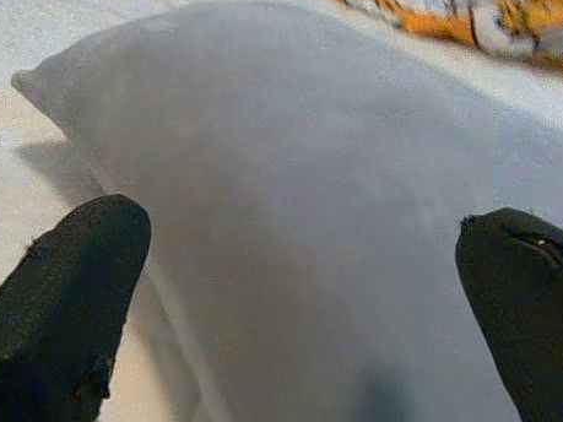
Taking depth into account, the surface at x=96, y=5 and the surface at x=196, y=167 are 57.3 centimeters apart.
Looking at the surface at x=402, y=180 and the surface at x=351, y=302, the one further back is the surface at x=402, y=180.
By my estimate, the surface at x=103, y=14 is 65.7 centimeters from the camera.
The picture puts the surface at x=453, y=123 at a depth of 21.9 centimeters.
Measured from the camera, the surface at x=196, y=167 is 22.3 centimeters away.
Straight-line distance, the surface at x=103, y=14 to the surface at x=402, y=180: 60.8 centimeters.
